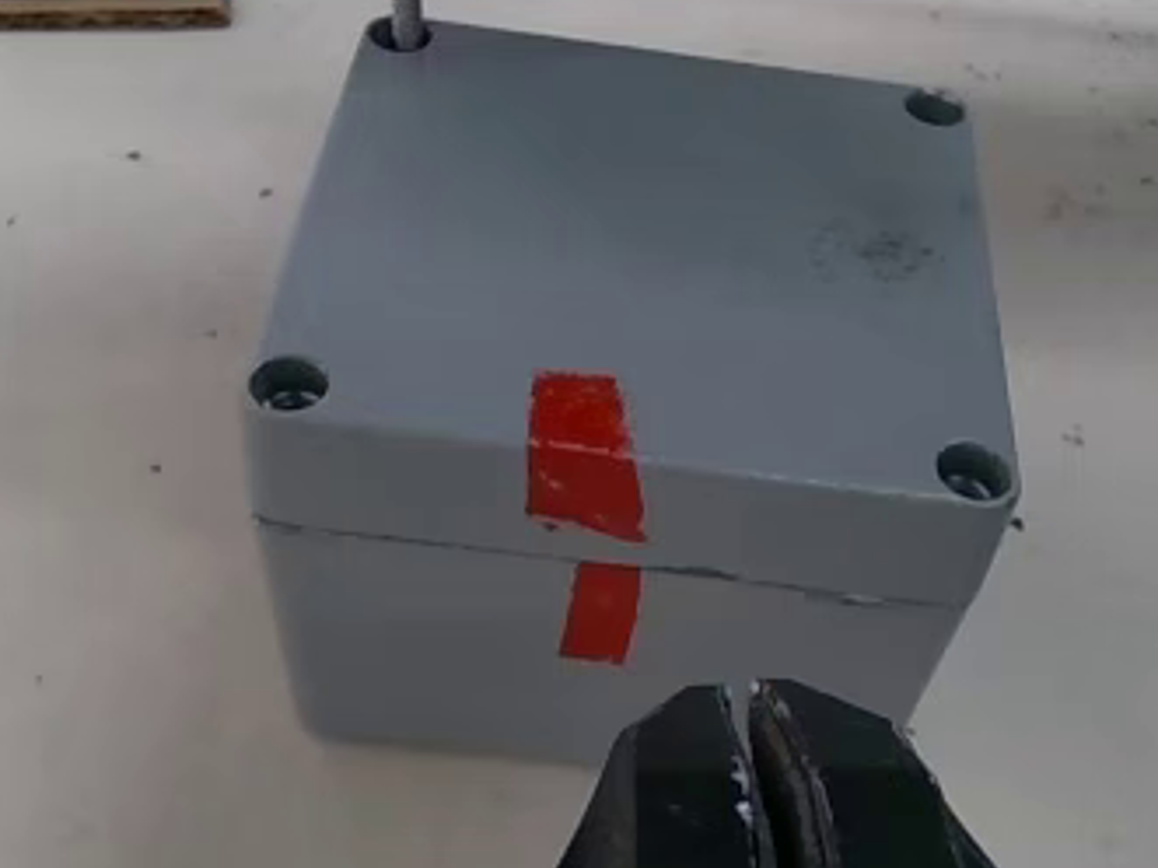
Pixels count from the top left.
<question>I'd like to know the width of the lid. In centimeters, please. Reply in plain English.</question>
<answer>The lid is roughly 7.5 centimetres across.</answer>
